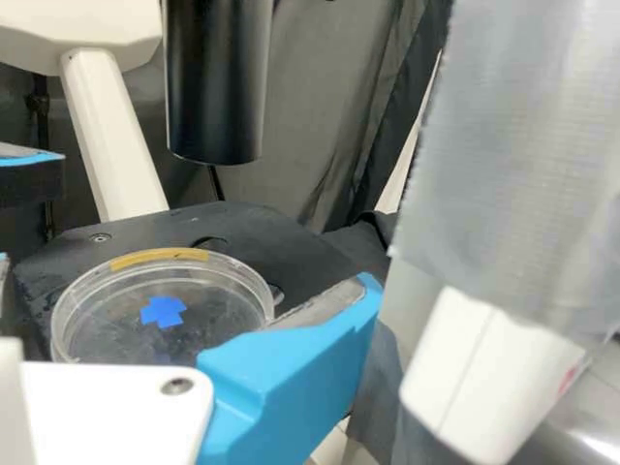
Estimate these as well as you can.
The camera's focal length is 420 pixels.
(1) Does the black microscope stage at (305, 266) lie beyond 150 millimetres of the camera? True or false?
Solution: True.
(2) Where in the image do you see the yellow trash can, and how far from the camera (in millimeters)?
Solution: I can't spot any yellow trash can.
